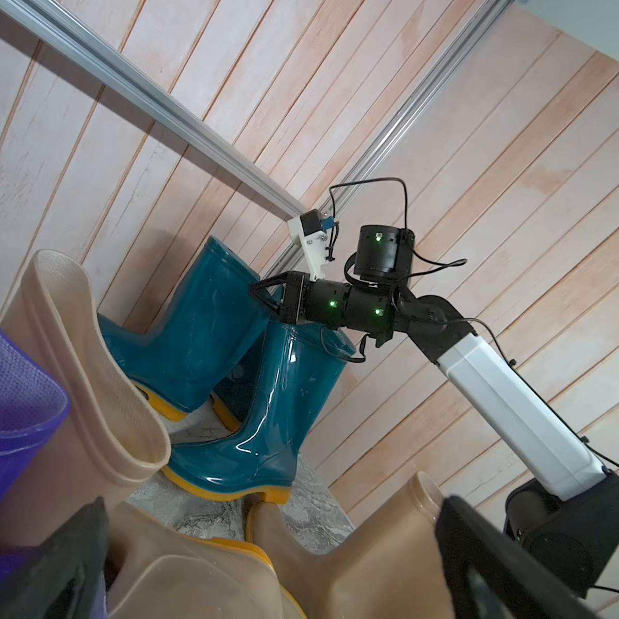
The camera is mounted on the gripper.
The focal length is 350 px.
Prompt: Give the straight-line distance between the beige boot located at 379,576 and the tool tip. Answer in millimetres. Leave out the unit.
Response: 393

